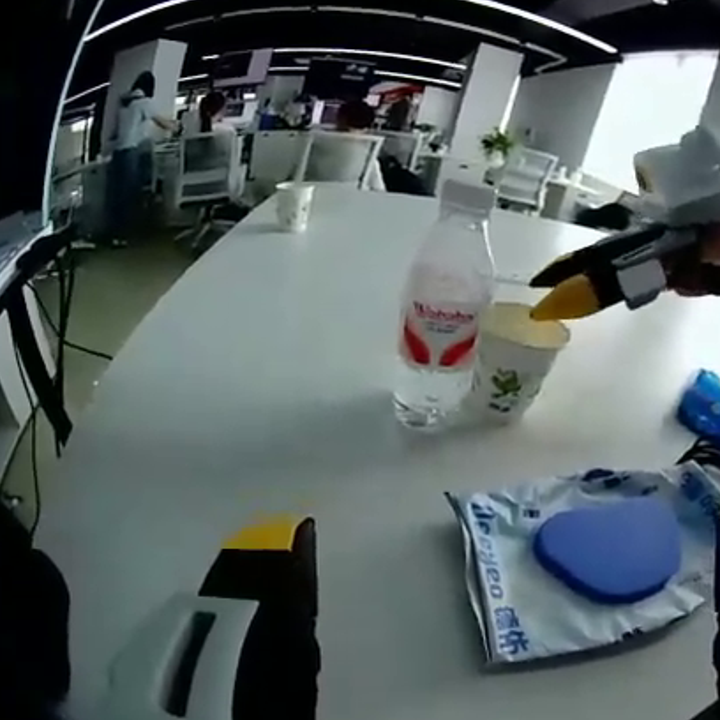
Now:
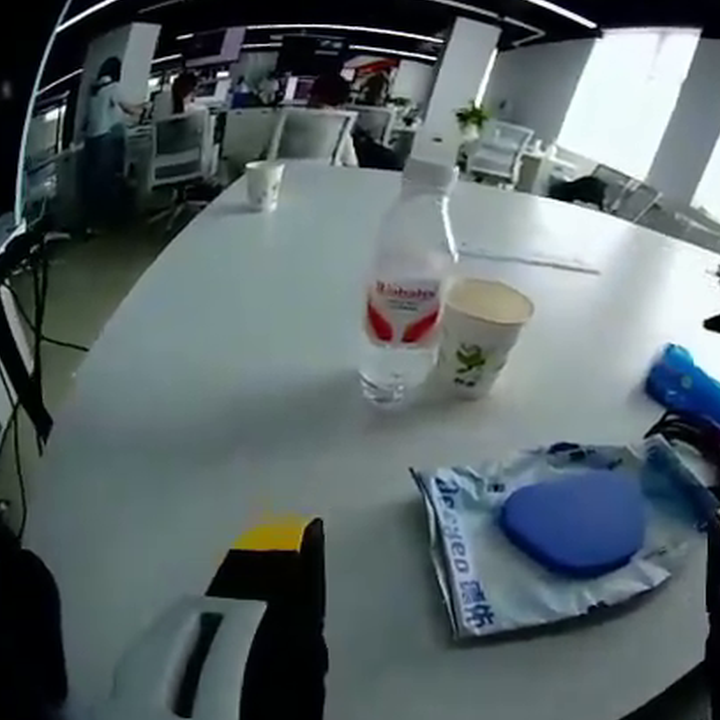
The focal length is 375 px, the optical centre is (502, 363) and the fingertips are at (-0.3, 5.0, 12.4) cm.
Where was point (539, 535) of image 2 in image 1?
[573, 561]
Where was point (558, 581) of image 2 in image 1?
[593, 607]
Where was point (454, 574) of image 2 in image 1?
[488, 600]
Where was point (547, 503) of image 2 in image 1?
[582, 529]
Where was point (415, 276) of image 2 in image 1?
[454, 298]
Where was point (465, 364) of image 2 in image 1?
[500, 389]
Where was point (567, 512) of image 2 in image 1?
[602, 538]
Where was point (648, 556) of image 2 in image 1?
[682, 582]
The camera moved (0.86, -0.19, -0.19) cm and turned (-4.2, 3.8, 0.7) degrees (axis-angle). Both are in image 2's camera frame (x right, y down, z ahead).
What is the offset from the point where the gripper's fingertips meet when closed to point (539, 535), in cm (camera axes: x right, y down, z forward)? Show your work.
Match in image 1: (573, 561)
Lens distortion: too large to triangulate
Depth by eye: about 20.6 cm
Right of the camera: about 2.2 cm
Down from the camera: about 10.3 cm
Offset = (right, down, depth) - fingertips = (2.2, 10.3, 20.6) - (-0.3, 5.0, 12.4) = (2.5, 5.3, 8.2) cm
Between the fingers? no
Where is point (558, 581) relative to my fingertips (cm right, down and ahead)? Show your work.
Match in image 1: (593, 607)
Lens distortion: too large to triangulate
Depth by eye: about 18.8 cm
Right of the camera: about 3.2 cm
Down from the camera: about 12.6 cm
Offset = (right, down, depth) - fingertips = (3.2, 12.6, 18.8) - (-0.3, 5.0, 12.4) = (3.5, 7.6, 6.4) cm
Between the fingers? no
